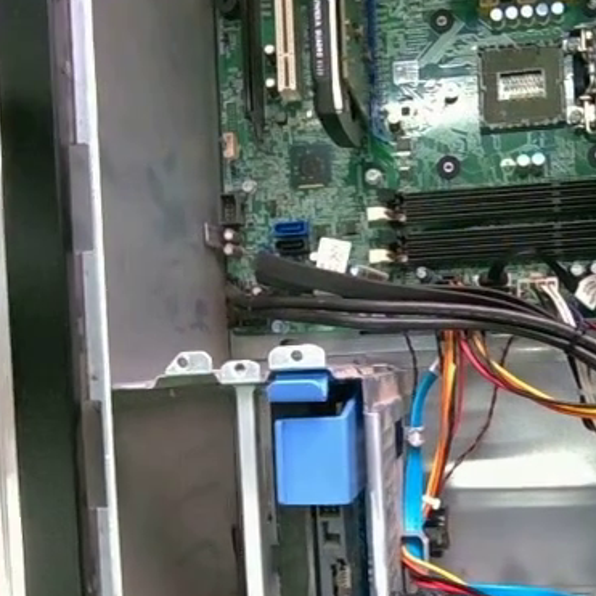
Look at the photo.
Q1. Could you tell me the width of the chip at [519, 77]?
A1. around 4.1 cm

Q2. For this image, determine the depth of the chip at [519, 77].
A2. around 31.5 cm

